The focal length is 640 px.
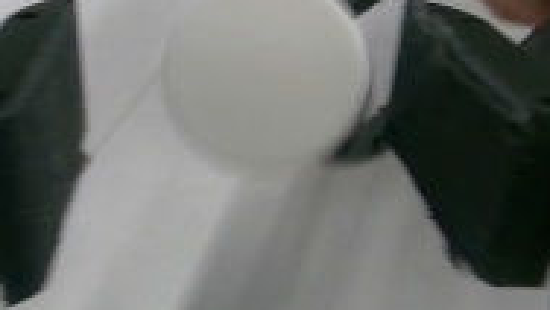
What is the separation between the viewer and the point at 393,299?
0.758ft

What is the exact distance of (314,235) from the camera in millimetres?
231

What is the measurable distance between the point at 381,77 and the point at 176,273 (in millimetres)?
145

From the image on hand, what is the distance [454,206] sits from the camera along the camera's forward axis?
3.88 inches

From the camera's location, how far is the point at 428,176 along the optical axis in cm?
10.6

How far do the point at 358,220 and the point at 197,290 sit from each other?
0.237 ft

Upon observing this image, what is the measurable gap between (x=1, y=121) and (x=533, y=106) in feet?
0.216

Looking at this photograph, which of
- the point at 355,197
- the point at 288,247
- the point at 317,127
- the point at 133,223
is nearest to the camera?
the point at 317,127

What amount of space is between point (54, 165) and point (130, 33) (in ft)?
0.530

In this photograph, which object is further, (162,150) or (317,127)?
(162,150)

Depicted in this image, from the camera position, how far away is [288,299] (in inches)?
8.35

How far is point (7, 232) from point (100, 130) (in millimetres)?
135

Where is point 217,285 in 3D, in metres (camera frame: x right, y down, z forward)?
(-0.019, 0.041, 0.203)

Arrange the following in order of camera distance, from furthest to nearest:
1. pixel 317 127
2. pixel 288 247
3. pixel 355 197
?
1. pixel 355 197
2. pixel 288 247
3. pixel 317 127

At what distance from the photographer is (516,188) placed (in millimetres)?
86

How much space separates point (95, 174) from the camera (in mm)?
204

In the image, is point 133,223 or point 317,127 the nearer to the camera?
point 317,127

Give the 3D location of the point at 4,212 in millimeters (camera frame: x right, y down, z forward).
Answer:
(-36, 8, 81)

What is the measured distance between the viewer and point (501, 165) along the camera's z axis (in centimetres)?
8.7

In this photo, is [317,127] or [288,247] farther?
[288,247]

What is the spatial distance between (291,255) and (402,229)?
0.052 m

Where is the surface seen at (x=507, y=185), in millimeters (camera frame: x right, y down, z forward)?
(29, 4, 86)

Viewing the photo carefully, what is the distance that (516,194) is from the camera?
86mm
